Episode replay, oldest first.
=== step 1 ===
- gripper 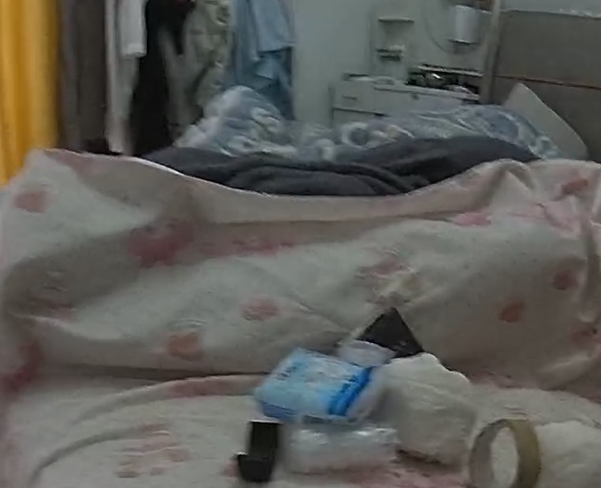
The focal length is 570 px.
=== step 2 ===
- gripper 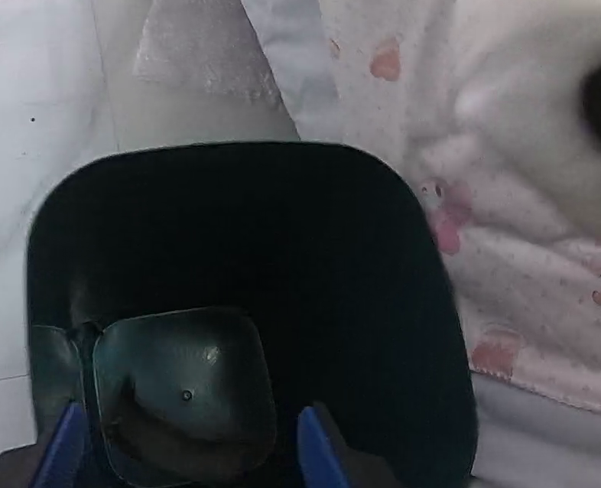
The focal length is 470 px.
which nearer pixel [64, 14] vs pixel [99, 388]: pixel [99, 388]
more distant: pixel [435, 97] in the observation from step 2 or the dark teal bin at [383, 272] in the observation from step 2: the dark teal bin at [383, 272] in the observation from step 2
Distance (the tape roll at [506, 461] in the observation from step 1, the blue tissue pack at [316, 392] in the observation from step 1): 12.4 cm
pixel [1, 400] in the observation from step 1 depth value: 42.3 cm
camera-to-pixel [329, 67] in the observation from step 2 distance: 33.8 cm
